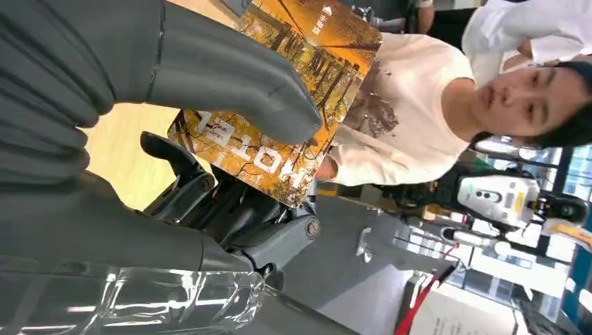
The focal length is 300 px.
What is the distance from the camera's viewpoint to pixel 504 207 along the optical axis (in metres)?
1.722

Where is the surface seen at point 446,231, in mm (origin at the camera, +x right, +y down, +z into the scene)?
(960, 394, 1919)

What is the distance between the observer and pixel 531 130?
0.631m

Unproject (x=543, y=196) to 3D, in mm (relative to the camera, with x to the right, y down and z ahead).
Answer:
(1436, 155, 1733)

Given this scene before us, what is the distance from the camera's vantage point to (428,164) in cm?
81.3

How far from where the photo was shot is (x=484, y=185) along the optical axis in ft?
5.821

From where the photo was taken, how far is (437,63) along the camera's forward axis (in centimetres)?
81.4

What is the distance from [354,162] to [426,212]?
166.6 centimetres

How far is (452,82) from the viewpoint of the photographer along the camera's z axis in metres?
0.789

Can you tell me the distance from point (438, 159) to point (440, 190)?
4.250 ft

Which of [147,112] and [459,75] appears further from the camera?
[459,75]

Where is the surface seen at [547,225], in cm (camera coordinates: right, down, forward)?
(133.0, 29.7, 157.8)

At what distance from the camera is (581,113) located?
1.893 feet

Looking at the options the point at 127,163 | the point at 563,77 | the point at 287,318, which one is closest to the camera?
the point at 127,163

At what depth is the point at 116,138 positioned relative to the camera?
1.143ft

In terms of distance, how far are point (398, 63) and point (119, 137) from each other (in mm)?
754

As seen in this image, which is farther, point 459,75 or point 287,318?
point 287,318

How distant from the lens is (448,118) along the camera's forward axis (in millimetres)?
778

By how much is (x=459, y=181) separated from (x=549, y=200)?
477 millimetres

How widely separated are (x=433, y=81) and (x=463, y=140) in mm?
176

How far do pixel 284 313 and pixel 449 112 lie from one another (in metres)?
1.086

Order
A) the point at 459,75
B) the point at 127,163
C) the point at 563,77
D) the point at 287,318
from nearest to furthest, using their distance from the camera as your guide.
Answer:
the point at 127,163, the point at 563,77, the point at 459,75, the point at 287,318

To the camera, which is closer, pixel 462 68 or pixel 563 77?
pixel 563 77
